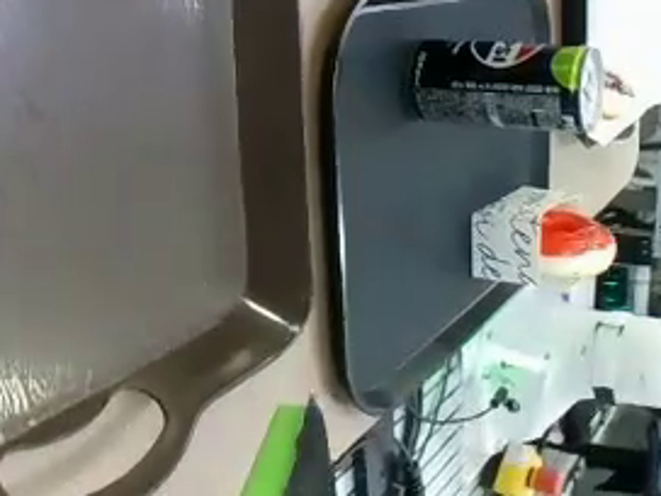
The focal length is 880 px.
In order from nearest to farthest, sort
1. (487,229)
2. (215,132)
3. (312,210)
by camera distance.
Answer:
(215,132) → (312,210) → (487,229)

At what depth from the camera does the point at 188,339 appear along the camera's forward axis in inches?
15.33

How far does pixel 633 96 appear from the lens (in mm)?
889

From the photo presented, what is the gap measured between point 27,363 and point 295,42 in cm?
18.2

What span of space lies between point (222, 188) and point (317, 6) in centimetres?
11.3

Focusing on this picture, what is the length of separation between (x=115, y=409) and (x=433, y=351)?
0.290m

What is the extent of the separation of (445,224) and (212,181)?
246 mm

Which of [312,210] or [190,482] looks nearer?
[190,482]

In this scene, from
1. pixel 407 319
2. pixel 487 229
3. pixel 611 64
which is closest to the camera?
pixel 407 319

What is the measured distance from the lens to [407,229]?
55.5 centimetres

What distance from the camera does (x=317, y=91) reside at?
1.496 feet

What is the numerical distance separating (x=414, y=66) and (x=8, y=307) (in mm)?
314

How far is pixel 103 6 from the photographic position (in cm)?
32.2

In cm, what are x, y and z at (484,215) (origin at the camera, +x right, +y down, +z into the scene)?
(11.3, -2.4, 64.0)

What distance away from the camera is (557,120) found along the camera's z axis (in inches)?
20.05

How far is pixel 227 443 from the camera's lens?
1.399 feet

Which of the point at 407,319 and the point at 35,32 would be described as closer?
the point at 35,32

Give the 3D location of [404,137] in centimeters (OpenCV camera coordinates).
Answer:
(4.5, -6.8, 53.6)

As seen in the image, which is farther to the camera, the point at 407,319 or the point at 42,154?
the point at 407,319

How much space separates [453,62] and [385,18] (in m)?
0.058

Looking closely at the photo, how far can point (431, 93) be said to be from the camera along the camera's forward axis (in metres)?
0.534

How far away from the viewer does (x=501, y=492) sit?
116.4cm

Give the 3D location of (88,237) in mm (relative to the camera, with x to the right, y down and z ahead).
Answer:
(-94, -3, 333)
